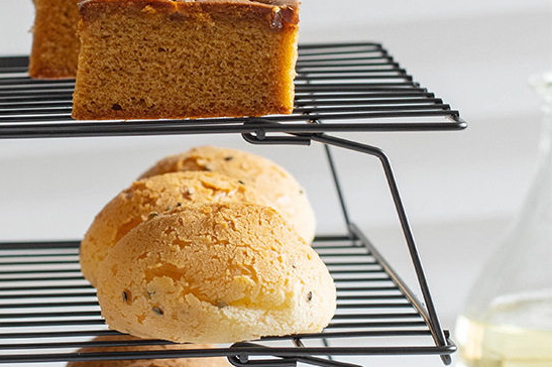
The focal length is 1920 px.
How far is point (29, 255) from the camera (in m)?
0.838
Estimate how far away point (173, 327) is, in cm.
66.1
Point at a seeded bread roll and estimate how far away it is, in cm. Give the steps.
Position in the image: (215, 278)
Edge pixels: (100, 274), (332, 280)
Size in pixels = √((332 - 100)² + (280 - 274)²) = 232 px
True size ≈ 8.0 cm
Depth = focal length × true size / size in pixels = 1920 × 8.0 / 232 = 66.2 cm
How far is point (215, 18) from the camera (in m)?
0.659
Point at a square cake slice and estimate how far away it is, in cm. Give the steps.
Position in the image: (186, 50)
Edge pixels: (79, 54), (295, 46)
Size in pixels = √((295 - 79)² + (54 - 46)²) = 216 px
True size ≈ 7.5 cm
Depth = focal length × true size / size in pixels = 1920 × 7.5 / 216 = 66.7 cm
